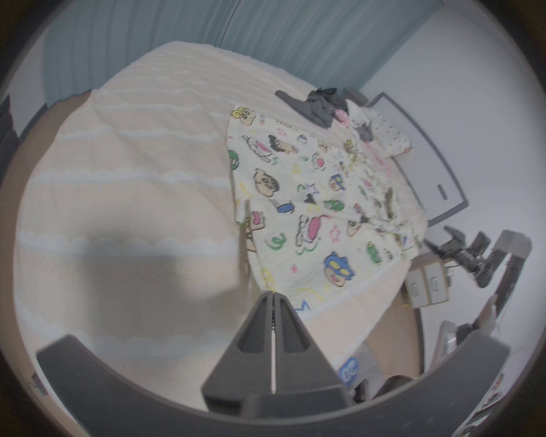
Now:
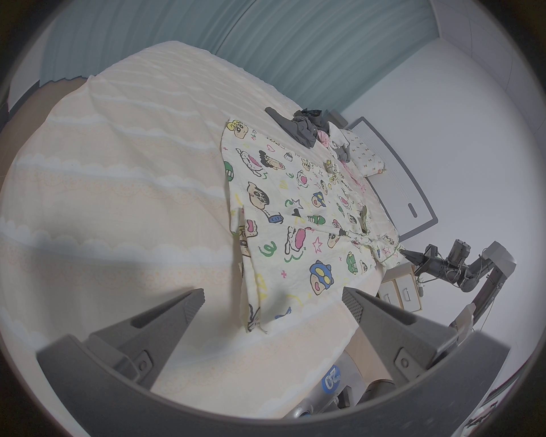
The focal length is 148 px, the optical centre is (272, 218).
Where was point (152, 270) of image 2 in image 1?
[157, 264]
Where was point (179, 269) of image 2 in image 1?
[182, 262]
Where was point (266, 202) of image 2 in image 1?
[275, 189]
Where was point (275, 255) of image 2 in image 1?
[284, 247]
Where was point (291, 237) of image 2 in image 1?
[303, 227]
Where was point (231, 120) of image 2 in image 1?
[236, 108]
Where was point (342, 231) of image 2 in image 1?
[364, 218]
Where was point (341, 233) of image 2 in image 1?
[363, 220]
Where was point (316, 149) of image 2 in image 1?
[334, 129]
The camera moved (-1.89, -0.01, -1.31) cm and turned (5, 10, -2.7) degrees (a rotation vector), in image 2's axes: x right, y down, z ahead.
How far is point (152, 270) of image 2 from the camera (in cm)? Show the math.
Match in image 1: (157, 264)
Lens distortion: too large to triangulate
Estimated depth: about 8.9 cm
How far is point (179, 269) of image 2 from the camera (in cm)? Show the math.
Match in image 1: (182, 262)
Lens distortion: too large to triangulate
Estimated depth: about 10.3 cm
